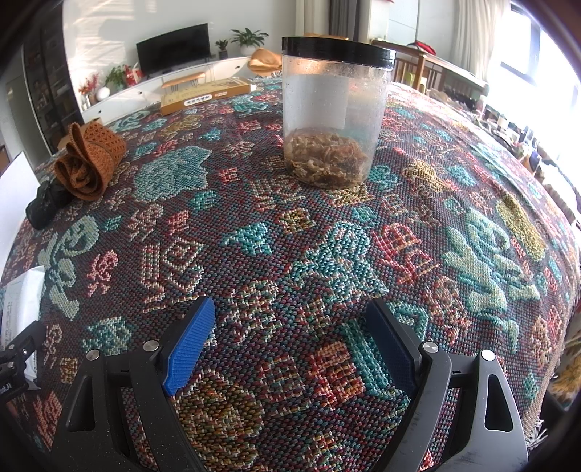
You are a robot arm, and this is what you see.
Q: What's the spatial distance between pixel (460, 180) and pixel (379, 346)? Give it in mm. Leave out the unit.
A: 231
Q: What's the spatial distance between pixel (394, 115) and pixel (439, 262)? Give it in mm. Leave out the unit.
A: 303
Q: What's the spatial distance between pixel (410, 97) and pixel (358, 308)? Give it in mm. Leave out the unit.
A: 580
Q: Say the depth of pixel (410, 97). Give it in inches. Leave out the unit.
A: 17
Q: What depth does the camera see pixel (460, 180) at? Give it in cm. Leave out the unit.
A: 20
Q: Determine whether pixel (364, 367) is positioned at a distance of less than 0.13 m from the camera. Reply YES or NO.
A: YES.
